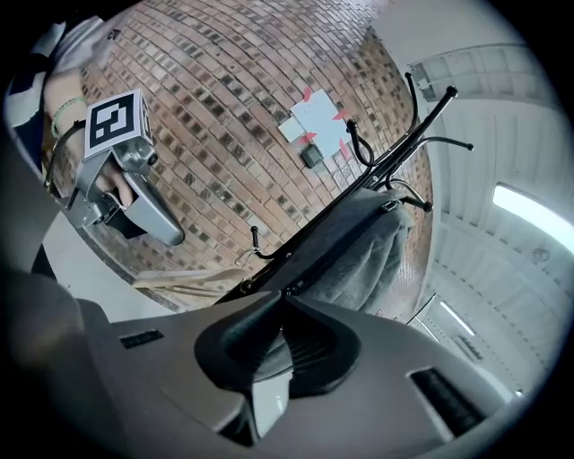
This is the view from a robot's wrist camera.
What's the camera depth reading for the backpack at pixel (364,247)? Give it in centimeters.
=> 11.1
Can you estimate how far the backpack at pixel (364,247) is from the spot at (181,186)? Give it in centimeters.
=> 69.3
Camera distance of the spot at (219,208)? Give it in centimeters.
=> 59.0
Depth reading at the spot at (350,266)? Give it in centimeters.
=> 11.1
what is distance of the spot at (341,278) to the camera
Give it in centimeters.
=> 11.0
